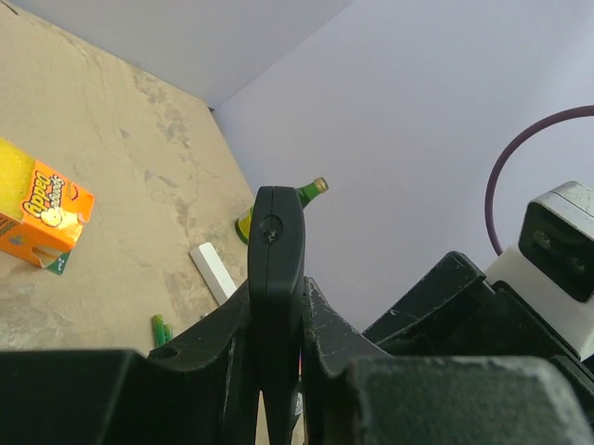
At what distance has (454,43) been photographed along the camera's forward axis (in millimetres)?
738

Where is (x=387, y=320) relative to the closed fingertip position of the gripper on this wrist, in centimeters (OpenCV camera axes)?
(5.3, 2.6, 4.2)

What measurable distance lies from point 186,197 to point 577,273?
0.533 m

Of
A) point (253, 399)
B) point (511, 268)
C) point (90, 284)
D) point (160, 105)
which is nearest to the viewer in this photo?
point (253, 399)

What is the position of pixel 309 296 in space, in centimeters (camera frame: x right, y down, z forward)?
(0.2, 2.3, 11.7)

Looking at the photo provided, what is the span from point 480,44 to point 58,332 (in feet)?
2.754

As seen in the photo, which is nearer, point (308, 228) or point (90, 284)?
point (90, 284)

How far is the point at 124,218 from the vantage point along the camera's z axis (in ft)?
1.457

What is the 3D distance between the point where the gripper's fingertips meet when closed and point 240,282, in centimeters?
46.8

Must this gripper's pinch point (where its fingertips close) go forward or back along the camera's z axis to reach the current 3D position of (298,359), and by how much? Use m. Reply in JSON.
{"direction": "back", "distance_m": 0.041}

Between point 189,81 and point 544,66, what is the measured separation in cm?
71.3

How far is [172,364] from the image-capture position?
0.063 m

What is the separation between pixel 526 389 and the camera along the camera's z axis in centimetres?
3.0

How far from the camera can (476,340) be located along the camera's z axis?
0.606 feet

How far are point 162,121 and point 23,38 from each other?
225mm

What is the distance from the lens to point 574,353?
17.0cm

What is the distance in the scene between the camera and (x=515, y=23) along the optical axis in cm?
70.1

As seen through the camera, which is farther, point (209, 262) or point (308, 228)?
point (308, 228)

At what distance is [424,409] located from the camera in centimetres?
2.9

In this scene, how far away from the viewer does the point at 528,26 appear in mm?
694

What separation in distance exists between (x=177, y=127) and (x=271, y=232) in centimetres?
66.8

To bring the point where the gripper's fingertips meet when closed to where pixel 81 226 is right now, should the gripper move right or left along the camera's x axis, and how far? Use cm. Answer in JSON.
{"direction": "left", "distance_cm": 19.0}

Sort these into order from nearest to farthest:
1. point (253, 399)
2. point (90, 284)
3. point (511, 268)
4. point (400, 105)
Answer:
point (253, 399) < point (511, 268) < point (90, 284) < point (400, 105)

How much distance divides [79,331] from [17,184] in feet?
0.449

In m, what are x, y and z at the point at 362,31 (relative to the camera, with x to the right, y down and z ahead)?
(0.133, -0.435, 0.803)

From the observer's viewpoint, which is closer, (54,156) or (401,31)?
(54,156)

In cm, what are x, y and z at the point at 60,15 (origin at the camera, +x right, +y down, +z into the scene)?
(-34.8, -30.3, 51.5)
